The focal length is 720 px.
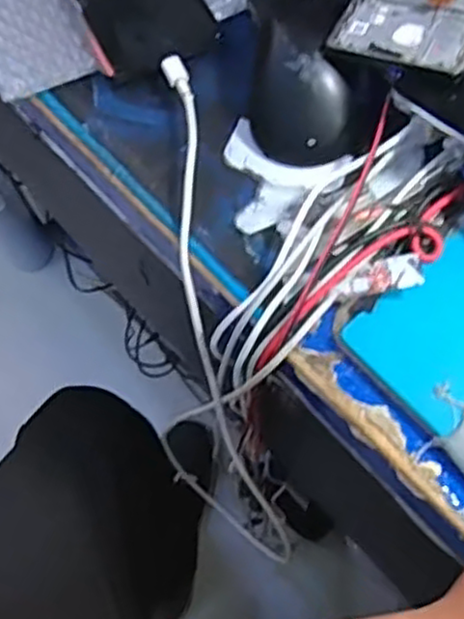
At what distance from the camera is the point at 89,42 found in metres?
0.431

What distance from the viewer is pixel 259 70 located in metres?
0.396

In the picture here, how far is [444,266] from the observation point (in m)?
0.361

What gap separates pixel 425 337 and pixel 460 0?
7.21 inches

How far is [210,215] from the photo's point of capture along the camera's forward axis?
384mm

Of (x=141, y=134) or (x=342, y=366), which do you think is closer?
(x=342, y=366)

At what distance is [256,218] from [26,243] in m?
0.895

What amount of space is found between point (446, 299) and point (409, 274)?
0.024m

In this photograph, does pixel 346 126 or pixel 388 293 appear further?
pixel 346 126

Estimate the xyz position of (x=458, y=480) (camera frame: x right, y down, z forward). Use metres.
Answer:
(0.102, 0.077, 0.323)

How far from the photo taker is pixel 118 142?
410mm

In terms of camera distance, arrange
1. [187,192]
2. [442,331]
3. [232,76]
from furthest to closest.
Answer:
[232,76] → [187,192] → [442,331]

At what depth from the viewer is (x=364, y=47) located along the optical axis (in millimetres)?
372

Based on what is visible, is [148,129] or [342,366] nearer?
[342,366]

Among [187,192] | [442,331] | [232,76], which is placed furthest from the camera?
[232,76]

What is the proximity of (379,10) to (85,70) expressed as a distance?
0.172 meters

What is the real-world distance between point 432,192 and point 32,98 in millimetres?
237

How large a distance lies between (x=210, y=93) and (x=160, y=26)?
0.058 meters

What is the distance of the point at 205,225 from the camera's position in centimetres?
38.2

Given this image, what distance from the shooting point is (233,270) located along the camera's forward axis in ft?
1.231

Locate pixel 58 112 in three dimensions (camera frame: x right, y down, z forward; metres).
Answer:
(-0.101, -0.115, 0.424)

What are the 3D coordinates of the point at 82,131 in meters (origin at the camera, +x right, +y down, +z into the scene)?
(-0.085, -0.102, 0.416)

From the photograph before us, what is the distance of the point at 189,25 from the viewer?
432 millimetres
